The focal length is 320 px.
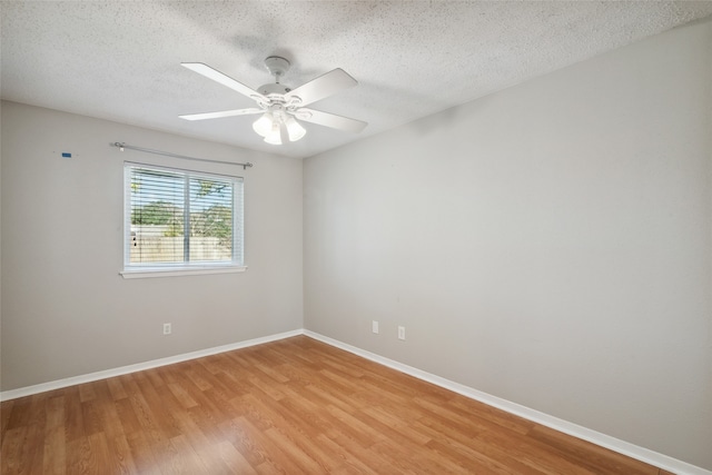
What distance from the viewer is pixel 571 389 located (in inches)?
83.9

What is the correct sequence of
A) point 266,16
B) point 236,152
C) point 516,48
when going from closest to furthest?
point 266,16, point 516,48, point 236,152

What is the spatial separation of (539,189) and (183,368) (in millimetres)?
3587

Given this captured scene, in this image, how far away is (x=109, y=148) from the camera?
305cm

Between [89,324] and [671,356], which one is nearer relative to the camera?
[671,356]

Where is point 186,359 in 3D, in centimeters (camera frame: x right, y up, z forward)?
(-182, -131, 346)

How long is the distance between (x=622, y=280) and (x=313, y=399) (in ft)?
7.59

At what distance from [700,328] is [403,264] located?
2045 millimetres

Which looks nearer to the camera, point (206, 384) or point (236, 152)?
point (206, 384)

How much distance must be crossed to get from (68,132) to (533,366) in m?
4.27

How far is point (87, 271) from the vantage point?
2.94 meters

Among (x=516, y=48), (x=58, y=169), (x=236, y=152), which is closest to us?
(x=516, y=48)

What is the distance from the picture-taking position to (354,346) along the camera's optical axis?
3750 mm

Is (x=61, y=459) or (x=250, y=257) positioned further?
(x=250, y=257)

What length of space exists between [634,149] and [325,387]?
2.81 m

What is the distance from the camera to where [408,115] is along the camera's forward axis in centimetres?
300

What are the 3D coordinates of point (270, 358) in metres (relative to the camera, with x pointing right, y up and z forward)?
(-0.93, -1.32, 3.51)

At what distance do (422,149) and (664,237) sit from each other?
1.87 metres

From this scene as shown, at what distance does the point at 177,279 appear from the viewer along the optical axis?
345 centimetres

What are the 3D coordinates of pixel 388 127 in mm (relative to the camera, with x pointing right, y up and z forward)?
(338, 1135, 3328)

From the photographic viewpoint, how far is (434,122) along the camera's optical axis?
296cm

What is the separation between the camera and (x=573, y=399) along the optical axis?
212 cm

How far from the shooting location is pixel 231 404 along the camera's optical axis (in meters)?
2.54
